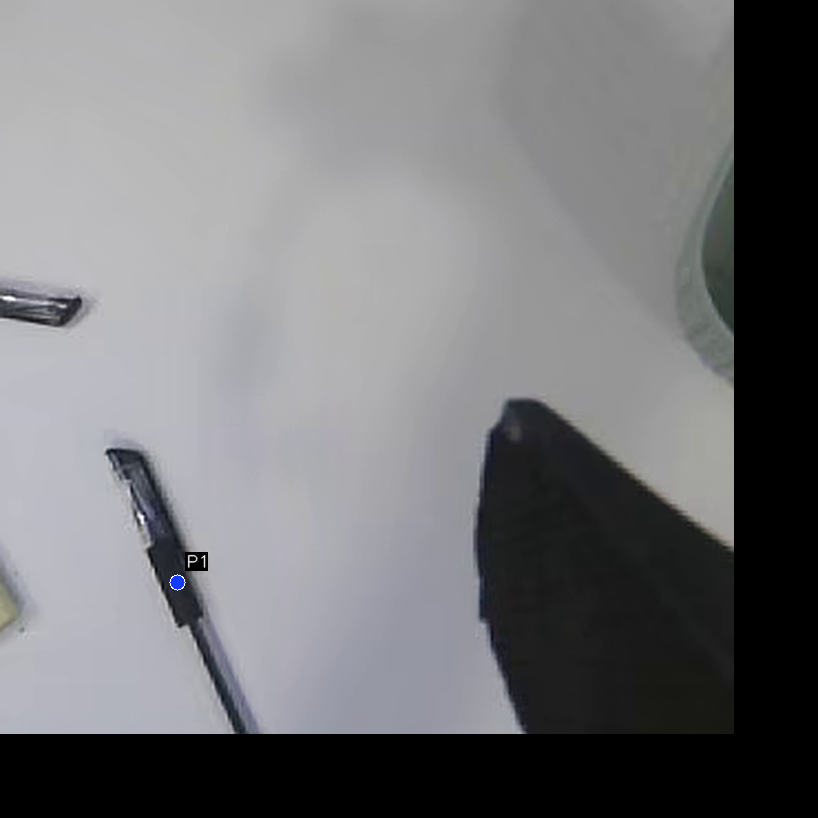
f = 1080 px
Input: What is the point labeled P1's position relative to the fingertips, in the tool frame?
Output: You'd move 0.3 inches to the left, 8.4 inches down and 8.0 inches forward.
